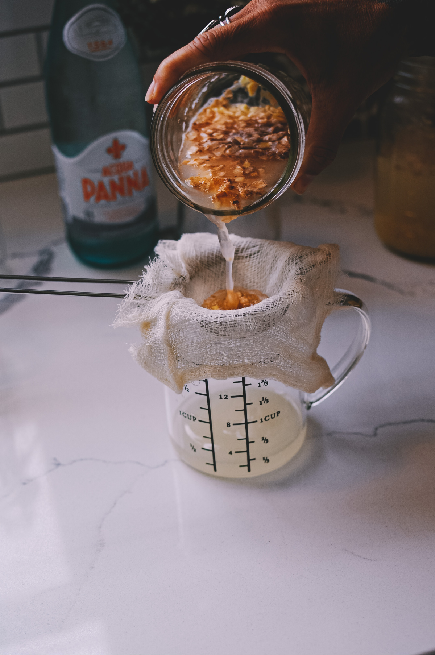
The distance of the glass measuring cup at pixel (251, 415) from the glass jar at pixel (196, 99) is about 21.6 cm.
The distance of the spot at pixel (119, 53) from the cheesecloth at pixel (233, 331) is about 35.0 cm.
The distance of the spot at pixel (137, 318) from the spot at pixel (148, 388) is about 14.9 cm.
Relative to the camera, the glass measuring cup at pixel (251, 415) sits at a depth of 61.9 cm.
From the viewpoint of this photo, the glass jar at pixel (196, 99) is 63.0 cm away.
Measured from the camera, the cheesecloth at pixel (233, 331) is 55.4 cm away.
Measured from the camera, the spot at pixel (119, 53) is 79.6 cm away.
